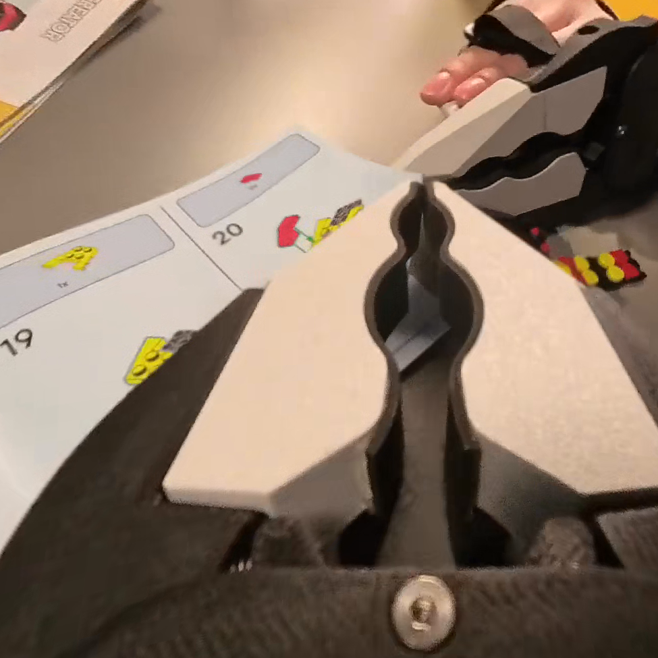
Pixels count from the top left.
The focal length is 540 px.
From the camera's viewpoint, the closer of pixel 280,248 and pixel 491,322 is pixel 491,322.
The real-world distance between pixel 183,530 and pixel 270,557 is approximately 1 centimetre.
Relative to the camera, pixel 183,530 sits at a depth of 7 centimetres.
From the viewpoint of this photo, pixel 194,314 is 18 centimetres away.
From the lens, pixel 270,557 is about 6 centimetres away.
The z-distance from the camera to pixel 453,497 is 17 centimetres.
Pixel 179,58 lies at roughly 26 centimetres from the camera.
